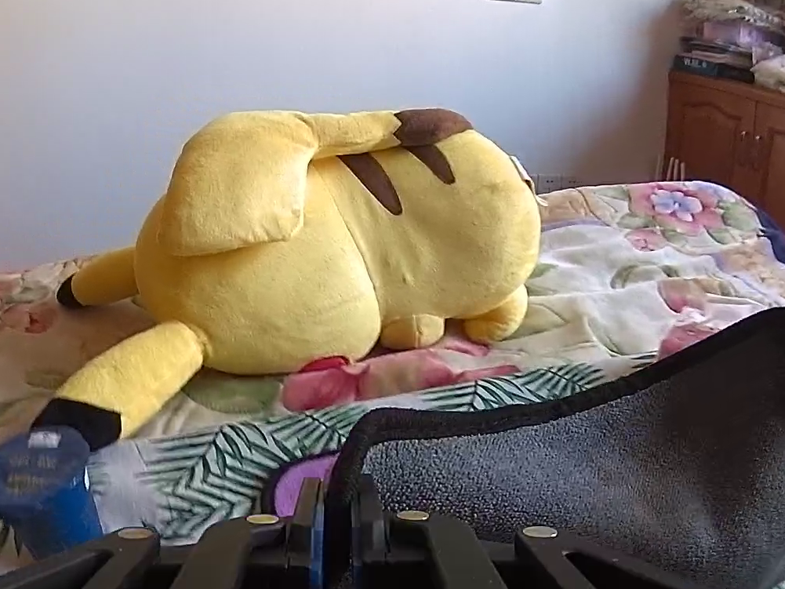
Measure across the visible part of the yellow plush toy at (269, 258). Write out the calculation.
Real span ≈ 21.8 cm
Edge pixels: (231, 115), (299, 367)
Span in the image = √((299 - 231)² + (367 - 115)²) = 261 px
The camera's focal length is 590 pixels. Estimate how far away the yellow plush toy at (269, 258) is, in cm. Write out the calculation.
Depth = focal length × real span / span in the image = 590 × 21.8 / 261 = 49.3 cm
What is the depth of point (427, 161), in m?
0.49
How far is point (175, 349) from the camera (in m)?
0.43
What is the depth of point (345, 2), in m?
1.24
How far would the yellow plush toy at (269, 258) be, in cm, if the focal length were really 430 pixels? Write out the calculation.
Depth = focal length × real span / span in the image = 430 × 21.8 / 261 = 35.9 cm
